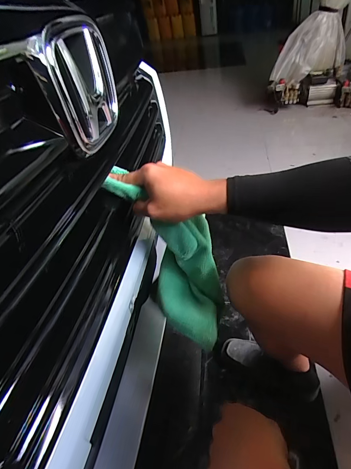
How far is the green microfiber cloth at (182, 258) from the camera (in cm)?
42.1
